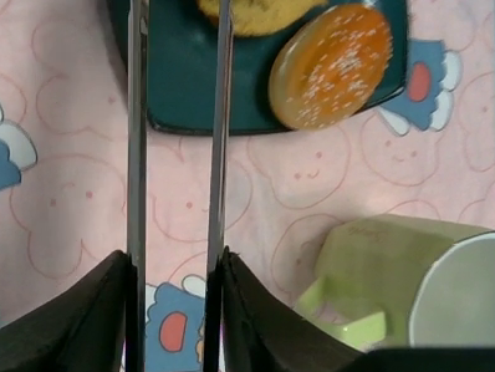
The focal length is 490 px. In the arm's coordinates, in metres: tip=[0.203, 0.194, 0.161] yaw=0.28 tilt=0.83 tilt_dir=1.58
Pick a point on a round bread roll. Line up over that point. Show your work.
Round bread roll: at (328, 70)
Going straight down, the gripper lands at: (114, 212)
Gap right in the image ≈ 0.105 m
Gap up in the image ≈ 0.080 m
Image right, in the arm's axes = (cos(yaw), sin(yaw)) = (cos(0.28), sin(0.28)) = (0.961, 0.276)
Image up, in the arm's axes = (-sin(yaw), cos(yaw)) = (-0.276, 0.961)
Move = gap right · image right + gap up · image up = 0.105 · (0.961, 0.276) + 0.080 · (-0.276, 0.961) = (0.079, 0.106) m
New position = tip + move = (0.203, 0.194) + (0.079, 0.106) = (0.282, 0.300) m
Length of the move = √(0.079² + 0.106²) = 0.132 m
Lined up before the move (within 0.02 m)? 0.132 ≥ 0.02, so no
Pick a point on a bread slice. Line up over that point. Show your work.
Bread slice: at (265, 9)
Going straight down, the gripper lands at: (114, 212)
Gap right in the image ≈ 0.078 m
Gap up in the image ≈ 0.115 m
Image right, in the arm's axes = (cos(yaw), sin(yaw)) = (cos(0.28), sin(0.28)) = (0.961, 0.276)
Image up, in the arm's axes = (-sin(yaw), cos(yaw)) = (-0.276, 0.961)
Move = gap right · image right + gap up · image up = 0.078 · (0.961, 0.276) + 0.115 · (-0.276, 0.961) = (0.043, 0.132) m
New position = tip + move = (0.203, 0.194) + (0.043, 0.132) = (0.246, 0.326) m
Length of the move = √(0.043² + 0.132²) = 0.139 m
Lined up before the move (within 0.02 m)? 0.139 ≥ 0.02, so no
